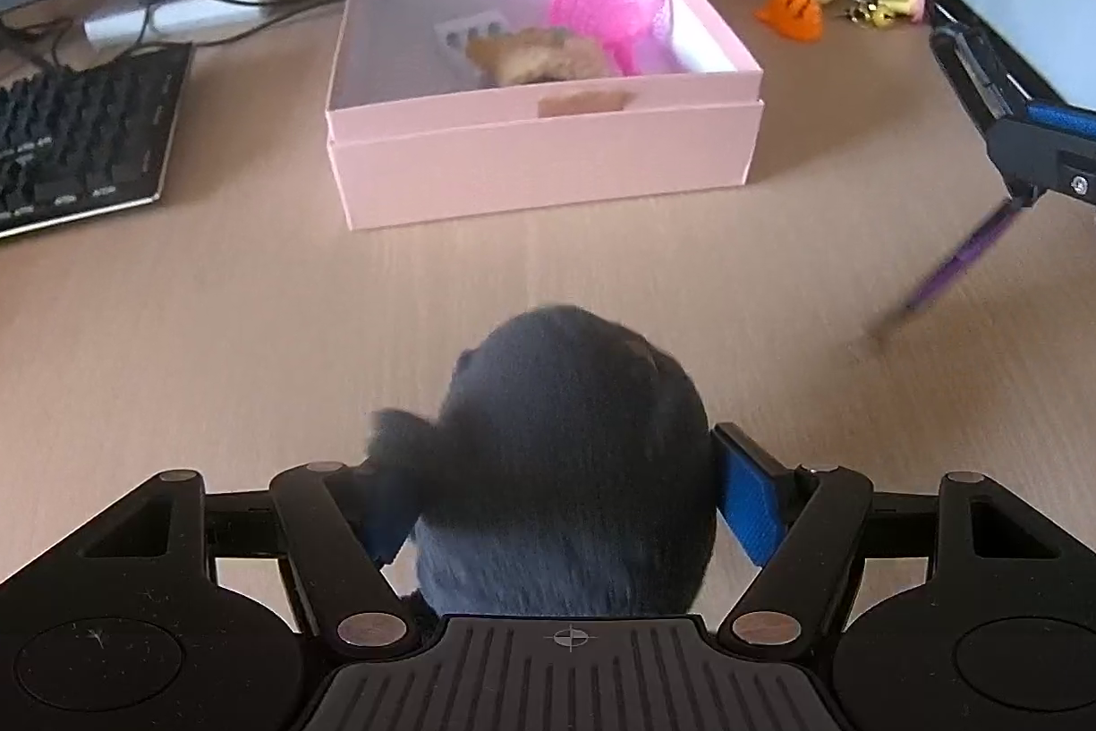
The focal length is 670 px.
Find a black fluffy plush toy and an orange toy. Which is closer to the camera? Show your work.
Black fluffy plush toy: pixel (576, 471), depth ~ 10.7 cm
Orange toy: pixel (791, 12), depth ~ 44.8 cm
Comparison: 10.7 < 44.8
Closer: black fluffy plush toy
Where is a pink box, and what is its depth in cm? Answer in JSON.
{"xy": [543, 166], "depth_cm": 30.2}
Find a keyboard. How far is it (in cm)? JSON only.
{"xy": [2, 157], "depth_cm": 30.0}
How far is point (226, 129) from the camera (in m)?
0.367
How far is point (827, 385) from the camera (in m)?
0.256
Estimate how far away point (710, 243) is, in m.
0.309
